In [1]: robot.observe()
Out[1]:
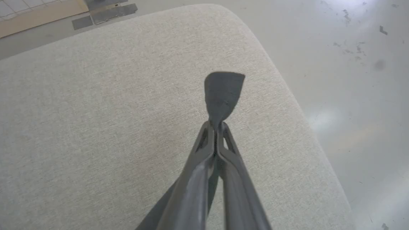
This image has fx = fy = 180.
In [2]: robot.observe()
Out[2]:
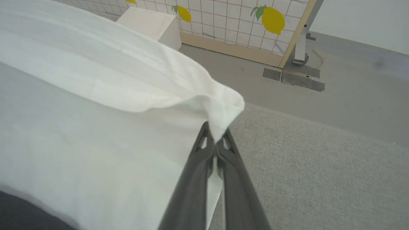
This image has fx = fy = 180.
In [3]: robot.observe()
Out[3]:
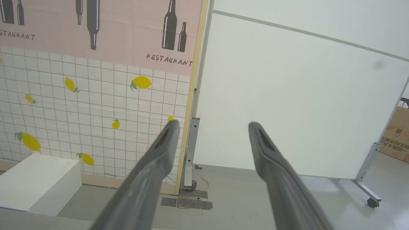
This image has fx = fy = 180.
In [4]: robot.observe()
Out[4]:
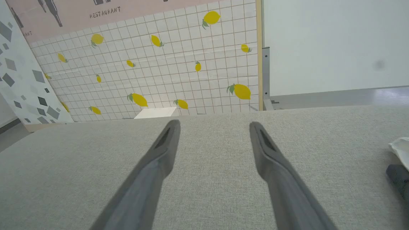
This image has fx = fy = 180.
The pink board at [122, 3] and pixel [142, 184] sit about 95.3 cm from each other.
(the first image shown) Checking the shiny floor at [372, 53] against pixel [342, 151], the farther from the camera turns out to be the shiny floor at [372, 53].
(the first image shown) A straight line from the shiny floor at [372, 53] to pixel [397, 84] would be 12.5 cm long.
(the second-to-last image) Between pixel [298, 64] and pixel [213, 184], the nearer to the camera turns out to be pixel [298, 64].
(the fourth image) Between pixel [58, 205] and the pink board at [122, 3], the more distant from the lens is the pink board at [122, 3].
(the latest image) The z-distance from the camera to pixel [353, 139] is 26.2 cm.
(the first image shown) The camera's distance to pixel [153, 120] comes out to 22.1 cm.
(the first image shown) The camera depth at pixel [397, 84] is 51.2 cm.
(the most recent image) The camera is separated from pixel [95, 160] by 32.8 cm.
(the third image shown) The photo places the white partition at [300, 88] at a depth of 88.6 cm.
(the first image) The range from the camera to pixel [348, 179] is 41.5 cm.
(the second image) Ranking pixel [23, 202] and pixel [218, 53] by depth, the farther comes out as pixel [218, 53].
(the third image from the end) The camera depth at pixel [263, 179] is 20.4 cm.
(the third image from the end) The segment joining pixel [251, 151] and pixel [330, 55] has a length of 80.3 cm.
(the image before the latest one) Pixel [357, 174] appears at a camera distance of 108.8 cm.
